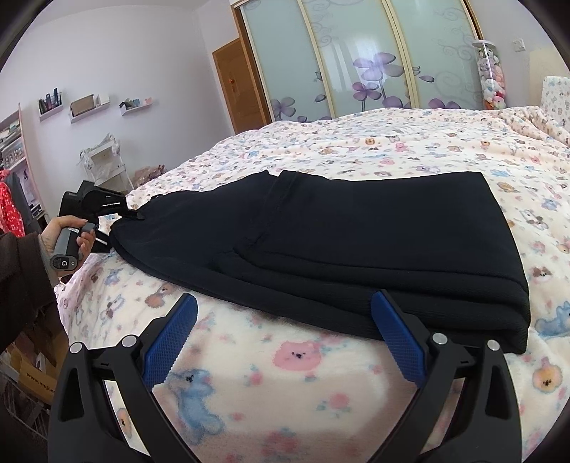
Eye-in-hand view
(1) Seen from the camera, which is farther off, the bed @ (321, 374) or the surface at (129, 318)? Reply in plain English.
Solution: As for the bed @ (321, 374) and the surface at (129, 318), the farther away is the surface at (129, 318).
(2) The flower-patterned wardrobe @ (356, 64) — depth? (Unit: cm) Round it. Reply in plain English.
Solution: Seen from the camera, the flower-patterned wardrobe @ (356, 64) lies at a depth of 158 cm.
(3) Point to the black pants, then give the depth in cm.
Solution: (356, 242), 17 cm
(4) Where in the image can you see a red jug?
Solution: I can't tell, because I don't see any red jug.
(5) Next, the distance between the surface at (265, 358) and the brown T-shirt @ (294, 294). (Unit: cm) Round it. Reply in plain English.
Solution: No brown T-shirt in view, so I can't say.
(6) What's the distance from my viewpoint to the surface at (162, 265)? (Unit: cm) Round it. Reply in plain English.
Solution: The surface at (162, 265) appears at a camera distance of 21 cm.
